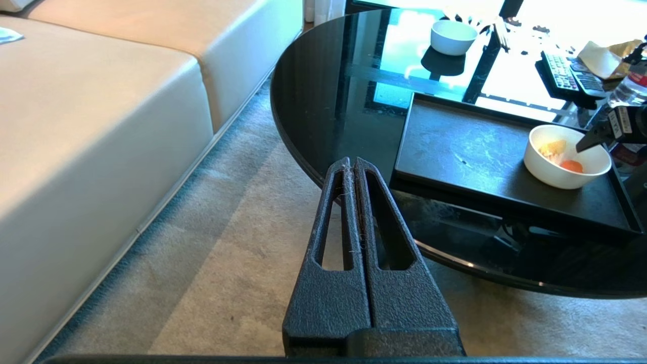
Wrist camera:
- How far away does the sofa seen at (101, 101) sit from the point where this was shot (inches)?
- 25.5 inches or so.
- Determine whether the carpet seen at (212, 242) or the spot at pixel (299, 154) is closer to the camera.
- The spot at pixel (299, 154) is closer to the camera.
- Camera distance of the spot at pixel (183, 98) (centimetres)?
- Its depth is about 80.6 centimetres.
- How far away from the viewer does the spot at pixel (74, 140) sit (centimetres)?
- Roughly 56.5 centimetres.
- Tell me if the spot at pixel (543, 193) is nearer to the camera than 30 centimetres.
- No.
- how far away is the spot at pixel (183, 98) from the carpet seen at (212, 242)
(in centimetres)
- Roughly 39.2 centimetres.
